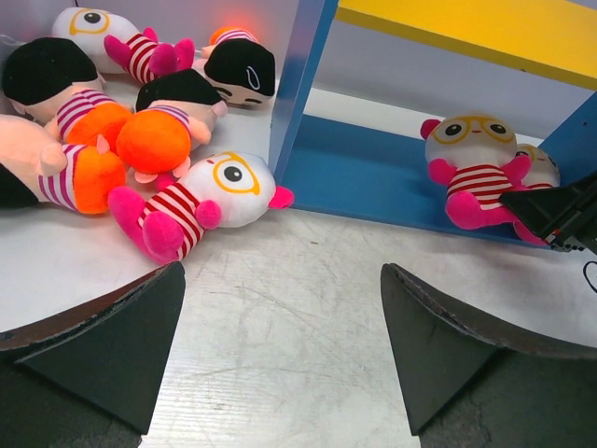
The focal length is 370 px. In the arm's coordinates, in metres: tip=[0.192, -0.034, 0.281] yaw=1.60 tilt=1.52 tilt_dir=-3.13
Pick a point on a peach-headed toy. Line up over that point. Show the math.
Peach-headed toy: at (71, 176)
Spot straight below the gripper: (224, 401)
Error right in the picture ~ -0.189 m
Error up in the picture ~ 0.188 m
Picture right, in the arm's axes = (cos(yaw), sin(yaw)) = (cos(1.60), sin(1.60)) = (-0.029, 1.000)
Picture up, in the arm's axes = (-sin(yaw), cos(yaw)) = (-1.000, -0.029)
Move = error right * picture right + error up * picture up = -0.189 * (-0.029, 1.000) + 0.188 * (-1.000, -0.029) = (-0.183, -0.194) m
New position = tip + move = (0.192, -0.034) + (-0.183, -0.194) = (0.009, -0.228) m
Length of the move = sqrt((-0.183)**2 + (-0.194)**2) = 0.267 m
Lined up before moving (within 0.02 m)? 0.267 >= 0.02, so no
